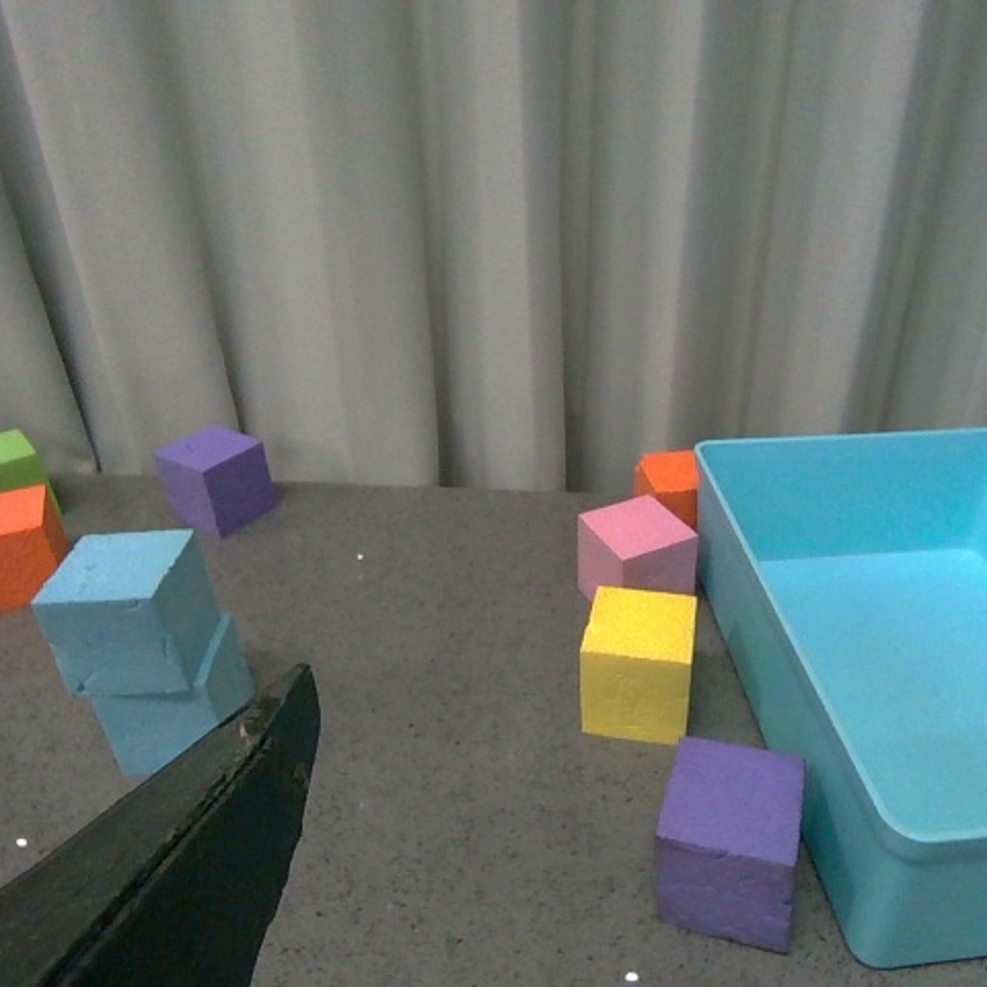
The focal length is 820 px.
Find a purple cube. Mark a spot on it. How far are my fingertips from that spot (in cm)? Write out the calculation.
Where the fingertips would meet: at (634, 687), depth: about 10.0 cm
Purple cube: at (730, 813), depth: about 34.0 cm
Ahead = object depth - fingertip depth = 34.0 - 10.0 = 24.0 cm
Right of the fingertips: about 5.9 cm
Down from the fingertips: about 10.6 cm
Total distance = sqrt(ahead^2 + right^2 + down^2) = sqrt(24.0^2 + 5.9^2 + 10.6^2) = 26.9 cm
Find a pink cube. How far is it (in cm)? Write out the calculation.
Pixel: (636, 545)
Edge pixels: (579, 548), (696, 543)
Apparent size = sqrt((696 - 579)^2 + (548 - 543)^2) = 117 px
Physical size: about 7.6 cm
Depth = focal length * physical size / apparent size = 820 * 7.6 / 117 = 53.3 cm
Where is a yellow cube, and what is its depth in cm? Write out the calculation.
Pixel: (636, 656)
Edge pixels: (629, 738), (642, 590)
Apparent size = sqrt((642 - 629)^2 + (738 - 590)^2) = 149 px
Physical size: about 8.1 cm
Depth = focal length * physical size / apparent size = 820 * 8.1 / 149 = 44.6 cm
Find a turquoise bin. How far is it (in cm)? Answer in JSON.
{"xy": [883, 570], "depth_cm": 58.6}
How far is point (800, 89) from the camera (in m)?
0.581
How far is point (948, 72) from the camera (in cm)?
56.7
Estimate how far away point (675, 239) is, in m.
0.603
